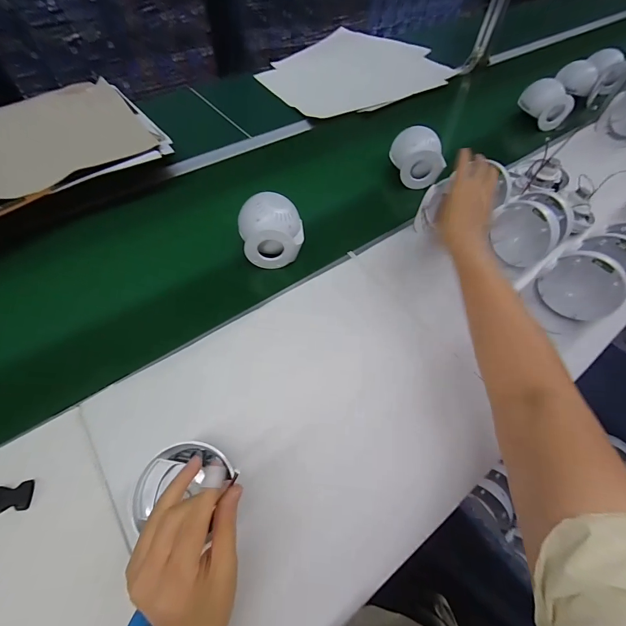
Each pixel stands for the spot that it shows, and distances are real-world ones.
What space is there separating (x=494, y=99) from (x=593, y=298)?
1752 millimetres

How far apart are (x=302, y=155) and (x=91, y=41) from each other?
4.978 ft

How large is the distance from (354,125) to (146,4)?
1436mm

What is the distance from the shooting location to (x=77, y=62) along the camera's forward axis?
155.5 centimetres

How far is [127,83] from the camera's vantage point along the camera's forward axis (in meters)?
1.712

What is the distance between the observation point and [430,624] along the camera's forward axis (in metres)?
0.415

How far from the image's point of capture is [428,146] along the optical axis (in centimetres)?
70.3

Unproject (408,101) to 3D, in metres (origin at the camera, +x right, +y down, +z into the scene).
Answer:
(0.286, -0.631, 0.986)

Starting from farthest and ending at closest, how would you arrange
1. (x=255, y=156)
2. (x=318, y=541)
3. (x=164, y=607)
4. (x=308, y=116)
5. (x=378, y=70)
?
(x=378, y=70)
(x=308, y=116)
(x=255, y=156)
(x=318, y=541)
(x=164, y=607)

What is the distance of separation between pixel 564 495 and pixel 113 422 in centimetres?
48.5

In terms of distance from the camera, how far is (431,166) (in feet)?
2.324

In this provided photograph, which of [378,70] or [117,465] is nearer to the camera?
[117,465]

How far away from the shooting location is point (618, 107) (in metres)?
0.857

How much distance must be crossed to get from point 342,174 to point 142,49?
1.579 m

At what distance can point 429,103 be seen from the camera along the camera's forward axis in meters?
1.072

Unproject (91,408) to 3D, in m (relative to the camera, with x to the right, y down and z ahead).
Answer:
(-0.291, 0.126, 0.434)

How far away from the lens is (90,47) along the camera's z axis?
1.553 meters

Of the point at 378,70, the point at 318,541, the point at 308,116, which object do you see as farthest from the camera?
the point at 378,70

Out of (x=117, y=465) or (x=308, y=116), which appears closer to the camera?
(x=117, y=465)

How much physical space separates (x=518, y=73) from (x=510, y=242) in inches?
64.98

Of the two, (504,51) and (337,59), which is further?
(504,51)

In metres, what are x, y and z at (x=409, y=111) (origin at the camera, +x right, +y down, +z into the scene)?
(0.300, -0.624, 1.022)

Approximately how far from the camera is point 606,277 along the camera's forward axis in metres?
0.474
